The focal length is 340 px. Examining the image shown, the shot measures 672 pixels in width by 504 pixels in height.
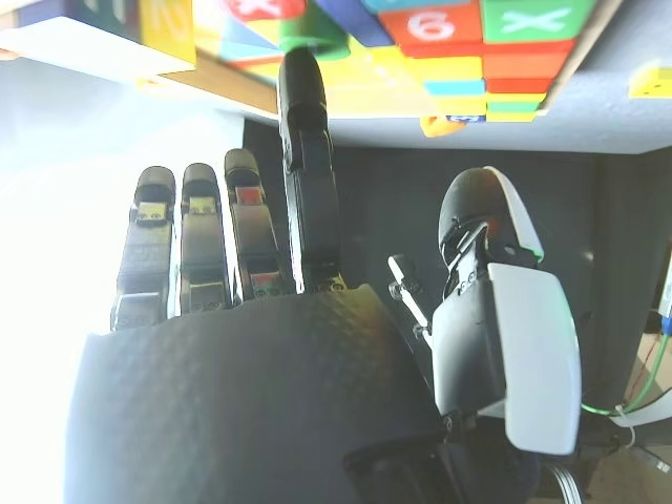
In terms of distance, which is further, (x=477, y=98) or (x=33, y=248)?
(x=33, y=248)

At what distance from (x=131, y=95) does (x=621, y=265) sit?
99.1 cm

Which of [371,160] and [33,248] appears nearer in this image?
[33,248]

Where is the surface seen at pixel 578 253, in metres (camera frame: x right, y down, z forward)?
(0.526, -0.017, 0.717)

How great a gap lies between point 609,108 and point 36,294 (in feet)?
2.121

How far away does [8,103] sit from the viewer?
12.40 inches

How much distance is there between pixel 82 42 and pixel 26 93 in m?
0.295

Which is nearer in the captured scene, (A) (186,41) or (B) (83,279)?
(A) (186,41)

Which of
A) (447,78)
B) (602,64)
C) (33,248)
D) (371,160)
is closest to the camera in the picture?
(447,78)

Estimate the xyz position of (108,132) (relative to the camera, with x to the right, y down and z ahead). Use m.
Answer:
(-0.281, -0.156, 0.393)

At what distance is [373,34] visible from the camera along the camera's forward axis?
4.48 inches

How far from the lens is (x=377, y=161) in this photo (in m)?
0.770

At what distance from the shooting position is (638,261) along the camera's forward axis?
0.724 meters

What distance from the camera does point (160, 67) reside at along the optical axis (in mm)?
169

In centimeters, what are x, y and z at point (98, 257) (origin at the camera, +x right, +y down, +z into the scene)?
(-30.0, -0.4, 40.3)

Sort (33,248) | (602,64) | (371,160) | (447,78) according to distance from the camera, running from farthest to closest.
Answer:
(371,160)
(33,248)
(602,64)
(447,78)

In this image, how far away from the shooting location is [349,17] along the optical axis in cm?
10.3

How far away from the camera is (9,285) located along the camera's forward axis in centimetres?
34.1

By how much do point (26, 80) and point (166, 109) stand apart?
0.489 ft

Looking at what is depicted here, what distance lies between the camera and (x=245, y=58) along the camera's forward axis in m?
0.239

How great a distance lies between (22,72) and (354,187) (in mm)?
595

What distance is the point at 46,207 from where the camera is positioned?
357mm

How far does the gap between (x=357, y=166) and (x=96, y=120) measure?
0.525m
